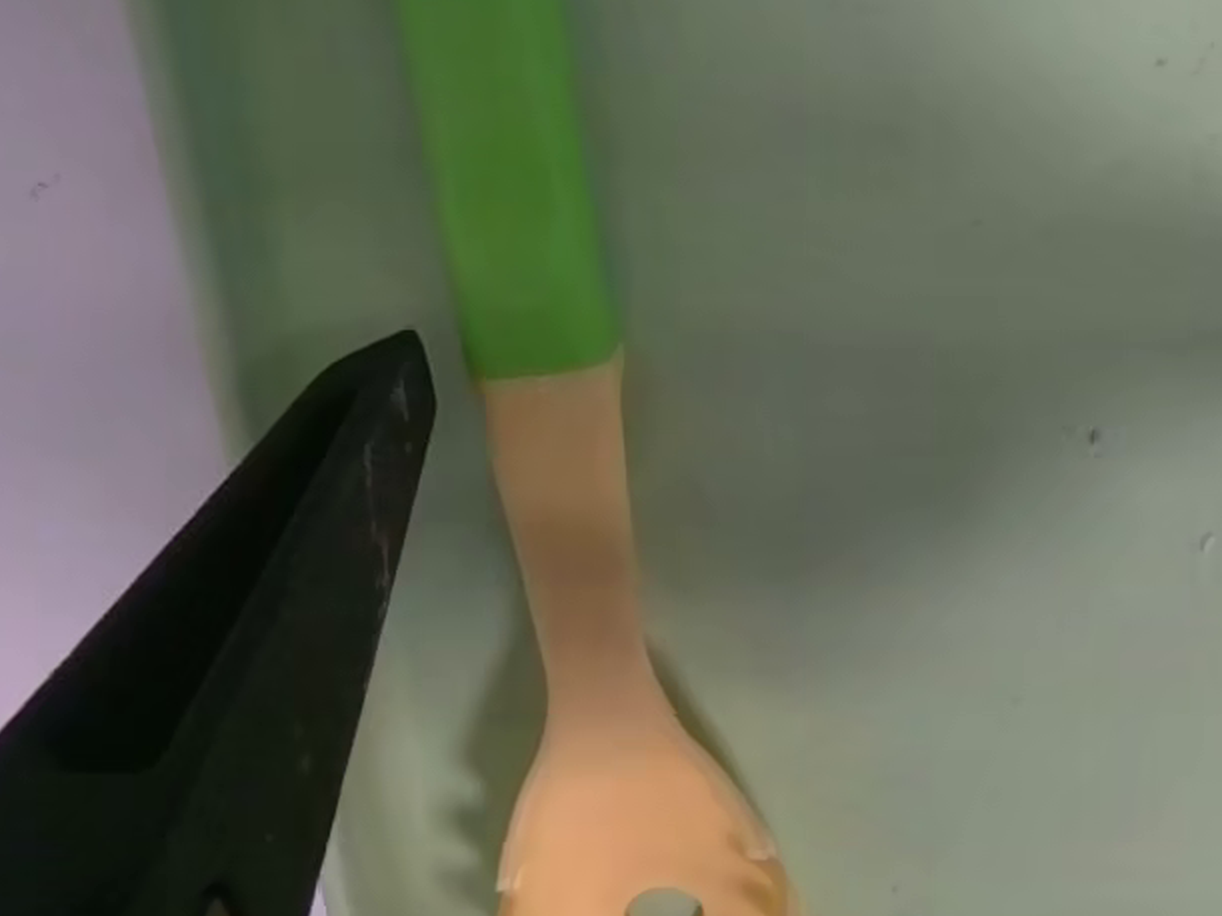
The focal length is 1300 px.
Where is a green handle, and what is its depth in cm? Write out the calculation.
Pixel: (543, 263)
Opposite edges: (400, 39), (563, 12)
Size in pixels = sqrt((563 - 400)^2 + (39 - 12)^2) = 165 px
Real size: about 1.5 cm
Depth = focal length * real size / size in pixels = 1300 * 1.5 / 165 = 11.8 cm
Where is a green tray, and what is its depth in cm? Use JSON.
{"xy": [1139, 93], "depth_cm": 13.0}
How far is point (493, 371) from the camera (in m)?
0.12
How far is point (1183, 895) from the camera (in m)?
0.17
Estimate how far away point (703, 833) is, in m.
0.15
